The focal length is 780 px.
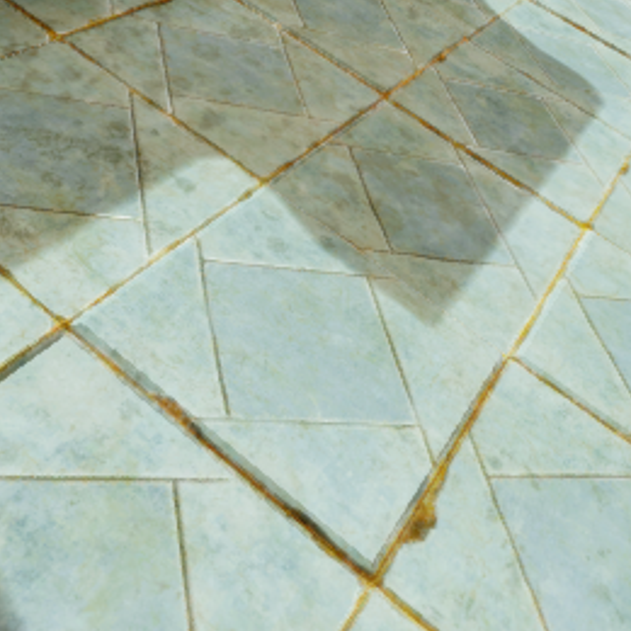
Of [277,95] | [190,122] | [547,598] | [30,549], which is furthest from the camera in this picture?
[277,95]

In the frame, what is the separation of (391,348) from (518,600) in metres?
0.73

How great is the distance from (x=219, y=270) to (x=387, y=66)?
1.60 m

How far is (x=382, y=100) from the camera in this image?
322 centimetres

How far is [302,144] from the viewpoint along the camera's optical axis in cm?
284

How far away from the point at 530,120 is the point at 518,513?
2.06 meters

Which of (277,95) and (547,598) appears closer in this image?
(547,598)

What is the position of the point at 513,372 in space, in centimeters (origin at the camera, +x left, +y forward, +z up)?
(-60, 244, -16)

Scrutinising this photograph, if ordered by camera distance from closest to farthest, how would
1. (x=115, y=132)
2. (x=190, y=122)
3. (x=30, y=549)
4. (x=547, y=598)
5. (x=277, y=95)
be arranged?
1. (x=30, y=549)
2. (x=547, y=598)
3. (x=115, y=132)
4. (x=190, y=122)
5. (x=277, y=95)

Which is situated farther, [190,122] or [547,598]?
[190,122]

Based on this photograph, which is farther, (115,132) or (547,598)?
(115,132)

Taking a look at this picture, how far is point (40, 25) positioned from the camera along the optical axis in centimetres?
278

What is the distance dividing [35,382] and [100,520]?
1.26 feet

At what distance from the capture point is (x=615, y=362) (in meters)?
2.62

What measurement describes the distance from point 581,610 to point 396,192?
1.49m

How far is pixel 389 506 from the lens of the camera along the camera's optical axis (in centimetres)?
198

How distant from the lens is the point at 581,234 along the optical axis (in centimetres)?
308

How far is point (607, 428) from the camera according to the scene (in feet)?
7.97

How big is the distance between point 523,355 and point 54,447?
144 cm

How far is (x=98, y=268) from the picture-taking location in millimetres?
2149

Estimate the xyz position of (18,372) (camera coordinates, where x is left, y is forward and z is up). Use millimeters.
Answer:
(724, 1882, -131)

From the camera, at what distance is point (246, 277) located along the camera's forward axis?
2293mm

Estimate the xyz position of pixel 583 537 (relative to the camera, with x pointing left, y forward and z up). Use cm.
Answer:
(-70, 214, -57)
